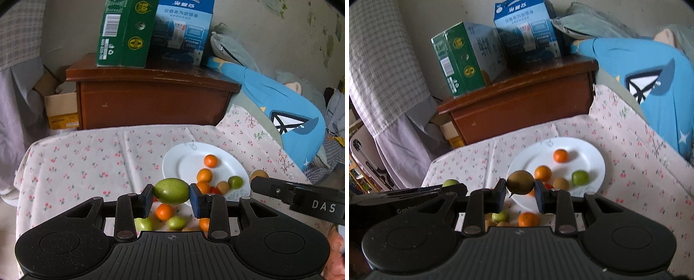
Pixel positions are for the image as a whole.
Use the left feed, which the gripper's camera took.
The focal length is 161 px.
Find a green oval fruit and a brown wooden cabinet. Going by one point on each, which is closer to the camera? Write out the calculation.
Green oval fruit: at (171, 190), depth ≈ 14.2 cm
Brown wooden cabinet: at (151, 101), depth ≈ 40.5 cm
Comparison: 14.2 < 40.5
Answer: green oval fruit
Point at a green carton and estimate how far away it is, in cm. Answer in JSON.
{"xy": [125, 35], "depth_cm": 26.6}
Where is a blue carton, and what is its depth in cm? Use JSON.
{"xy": [183, 32], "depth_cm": 48.8}
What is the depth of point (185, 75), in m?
0.37
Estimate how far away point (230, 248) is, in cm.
5.1
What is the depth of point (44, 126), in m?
0.43
